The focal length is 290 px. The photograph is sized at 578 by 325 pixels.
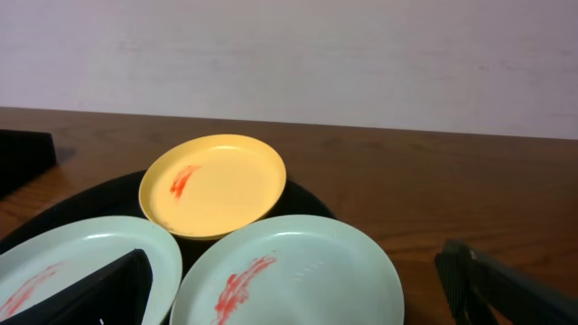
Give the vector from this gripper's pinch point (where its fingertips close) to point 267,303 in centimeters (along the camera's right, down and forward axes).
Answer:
(-1.6, 9.0, 16.1)

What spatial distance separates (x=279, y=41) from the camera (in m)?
0.543

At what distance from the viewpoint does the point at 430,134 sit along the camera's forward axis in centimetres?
58.2

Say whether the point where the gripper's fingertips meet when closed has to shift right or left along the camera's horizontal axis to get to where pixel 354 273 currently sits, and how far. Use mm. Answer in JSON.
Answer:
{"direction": "right", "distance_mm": 64}

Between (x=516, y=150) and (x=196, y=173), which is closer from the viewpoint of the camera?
(x=196, y=173)

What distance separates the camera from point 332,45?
1.758 ft

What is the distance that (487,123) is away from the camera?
57.4cm

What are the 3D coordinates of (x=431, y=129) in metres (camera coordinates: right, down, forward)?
(0.295, -0.065, 0.594)

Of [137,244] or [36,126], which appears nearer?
[137,244]

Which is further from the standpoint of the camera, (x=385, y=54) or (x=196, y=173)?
(x=385, y=54)

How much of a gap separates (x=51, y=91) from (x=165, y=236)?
1.914 feet

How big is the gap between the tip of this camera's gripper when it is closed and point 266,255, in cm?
21.2

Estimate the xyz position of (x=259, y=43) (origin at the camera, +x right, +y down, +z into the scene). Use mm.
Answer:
(-50, -221, 549)

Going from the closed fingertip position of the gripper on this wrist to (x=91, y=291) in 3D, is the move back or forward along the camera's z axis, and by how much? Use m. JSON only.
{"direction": "back", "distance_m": 0.026}

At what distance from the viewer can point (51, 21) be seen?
576 mm

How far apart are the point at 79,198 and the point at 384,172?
421mm

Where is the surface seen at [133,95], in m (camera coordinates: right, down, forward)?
(-0.333, -0.144, 0.634)

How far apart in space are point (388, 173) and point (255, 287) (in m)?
0.282

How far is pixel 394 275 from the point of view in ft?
0.820

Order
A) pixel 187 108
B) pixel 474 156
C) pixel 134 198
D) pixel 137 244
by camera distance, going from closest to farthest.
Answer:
pixel 137 244, pixel 134 198, pixel 474 156, pixel 187 108

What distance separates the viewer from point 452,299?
0.088m

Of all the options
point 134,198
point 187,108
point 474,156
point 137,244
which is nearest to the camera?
point 137,244

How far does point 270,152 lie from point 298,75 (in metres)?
0.230

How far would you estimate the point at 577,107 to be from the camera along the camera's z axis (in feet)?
1.775

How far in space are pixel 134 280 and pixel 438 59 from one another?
1.924ft

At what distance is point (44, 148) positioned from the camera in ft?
1.482

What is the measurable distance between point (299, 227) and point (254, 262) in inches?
2.31
